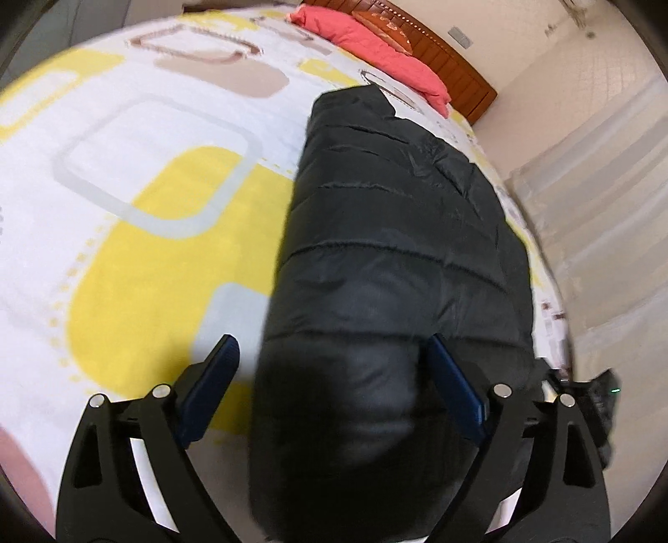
The camera is separated from the bed near (138, 234) by 13 centimetres.
In this image, the depth of the surface at (464, 302) is roughly 13 centimetres.
The photo places the surface at (307, 154) at a depth of 20 centimetres.
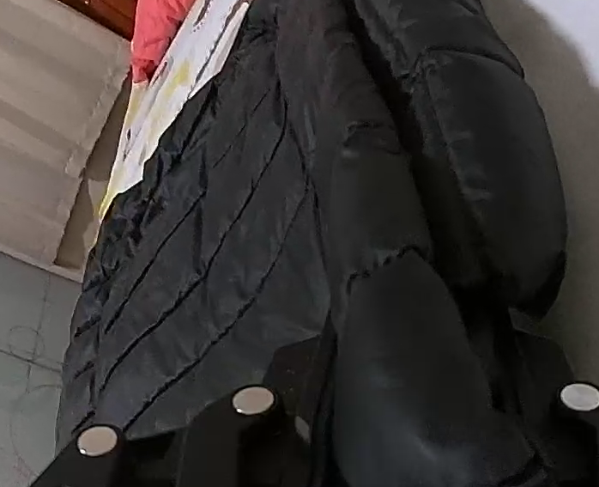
The camera is separated from the bulky black quilted puffer jacket near (343, 177) by 12 centimetres.
In this image, the depth of the surface at (452, 386) is roughly 8 centimetres.
The photo places the surface at (107, 158) at a depth of 223 centimetres.
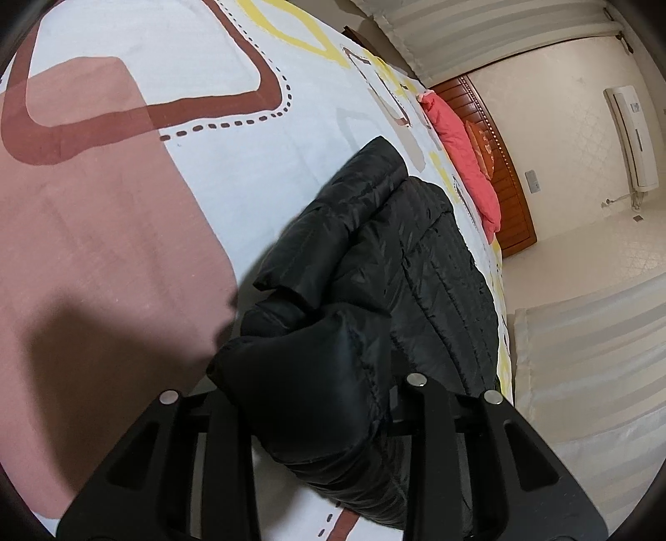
The camera is separated from the wooden headboard near (500, 167) by 141 centimetres.
In this image, the depth of the coral pillow near (466, 162) is roughly 111 centimetres.
The photo places the surface at (135, 269) at a depth of 8 centimetres.
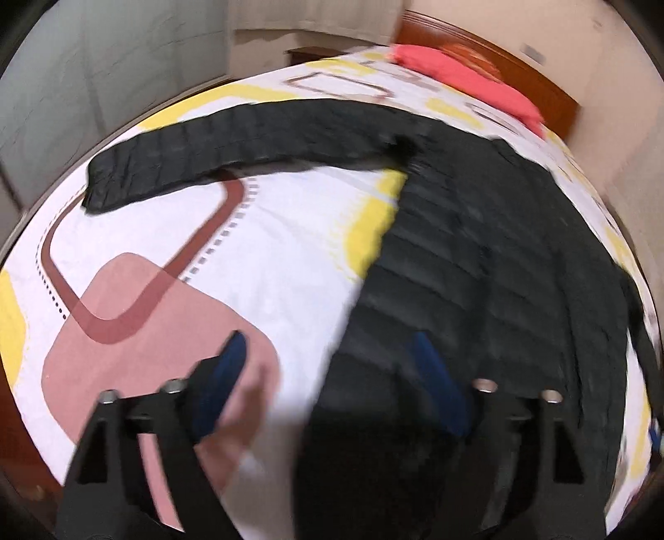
The camera is separated from the surface at (274, 442) by 13 centimetres.
In this image, the depth of the surface at (313, 205) is roughly 25 centimetres.
The photo places the surface at (353, 339) at a depth of 17 centimetres.
